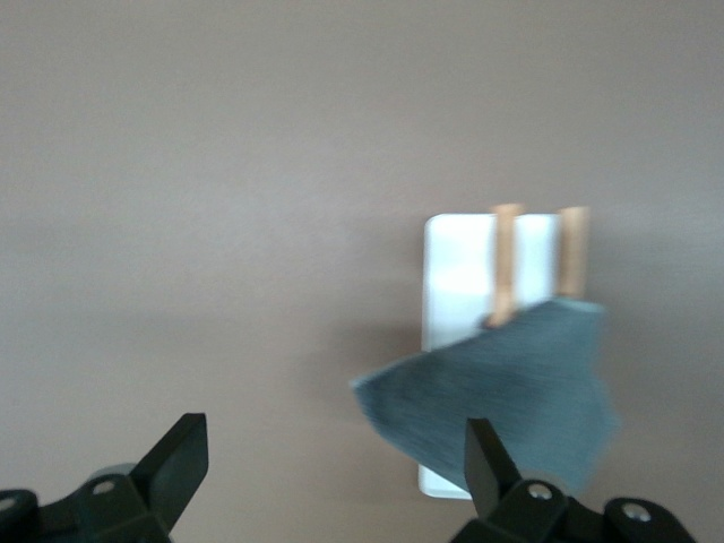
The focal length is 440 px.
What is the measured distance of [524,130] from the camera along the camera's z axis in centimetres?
35.1

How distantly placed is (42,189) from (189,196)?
14.1 centimetres

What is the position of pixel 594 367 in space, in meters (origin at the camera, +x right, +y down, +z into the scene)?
(0.190, 0.075, 0.361)

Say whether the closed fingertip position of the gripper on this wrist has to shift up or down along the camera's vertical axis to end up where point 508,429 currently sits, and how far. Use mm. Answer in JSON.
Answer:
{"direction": "down", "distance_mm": 25}

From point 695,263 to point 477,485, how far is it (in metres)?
0.32

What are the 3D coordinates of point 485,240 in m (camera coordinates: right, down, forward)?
(0.097, -0.029, 0.354)

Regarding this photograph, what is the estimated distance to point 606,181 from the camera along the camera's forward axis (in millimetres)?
348

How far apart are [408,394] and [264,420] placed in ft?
0.62

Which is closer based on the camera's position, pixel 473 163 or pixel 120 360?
pixel 473 163

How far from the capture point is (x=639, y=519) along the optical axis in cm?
9.3

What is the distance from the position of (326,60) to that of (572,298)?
0.27m

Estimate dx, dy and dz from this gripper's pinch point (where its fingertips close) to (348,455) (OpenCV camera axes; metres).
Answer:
(-0.004, 0.097, 0.225)

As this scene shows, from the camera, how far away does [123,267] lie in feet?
1.29

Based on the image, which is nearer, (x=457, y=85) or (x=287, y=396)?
(x=457, y=85)

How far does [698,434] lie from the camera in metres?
0.36

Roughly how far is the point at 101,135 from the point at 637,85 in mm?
450

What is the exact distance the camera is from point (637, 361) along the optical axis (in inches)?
14.07

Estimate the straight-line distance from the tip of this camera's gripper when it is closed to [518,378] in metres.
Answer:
0.13

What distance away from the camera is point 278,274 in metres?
0.38

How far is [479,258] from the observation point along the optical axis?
356 mm

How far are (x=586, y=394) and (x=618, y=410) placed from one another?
131 millimetres

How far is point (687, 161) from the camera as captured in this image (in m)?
0.34

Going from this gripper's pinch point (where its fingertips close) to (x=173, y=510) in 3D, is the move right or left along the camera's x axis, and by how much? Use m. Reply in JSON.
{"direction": "left", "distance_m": 0.045}

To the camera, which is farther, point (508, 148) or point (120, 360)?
point (120, 360)

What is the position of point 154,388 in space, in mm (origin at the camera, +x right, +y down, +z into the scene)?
(-195, 104, 402)
